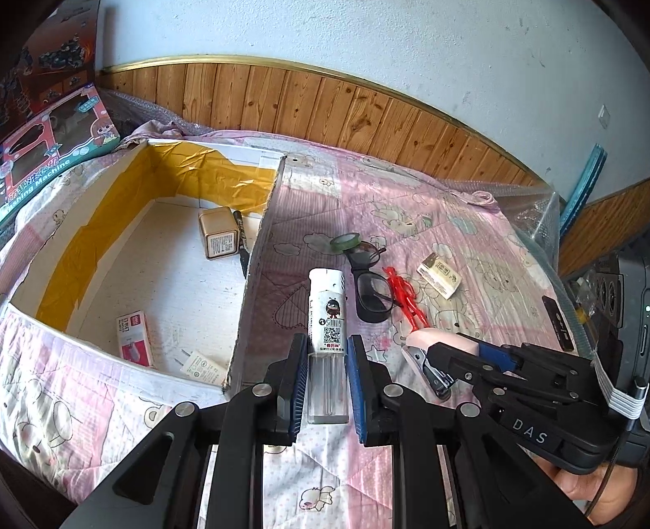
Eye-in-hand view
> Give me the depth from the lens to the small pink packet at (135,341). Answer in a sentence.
Looking through the camera, the small pink packet at (135,341) is about 20.2 cm away.
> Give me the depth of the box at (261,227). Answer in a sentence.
Looking through the camera, the box at (261,227) is about 20.9 cm away.
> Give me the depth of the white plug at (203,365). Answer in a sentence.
Looking through the camera, the white plug at (203,365) is about 20.9 cm away.
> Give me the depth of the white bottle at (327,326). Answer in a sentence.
Looking through the camera, the white bottle at (327,326) is about 12.0 cm away.
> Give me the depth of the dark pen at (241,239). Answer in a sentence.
Looking through the camera, the dark pen at (241,239) is about 33.9 cm away.
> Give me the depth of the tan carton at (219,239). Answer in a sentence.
Looking through the camera, the tan carton at (219,239) is about 30.6 cm away.
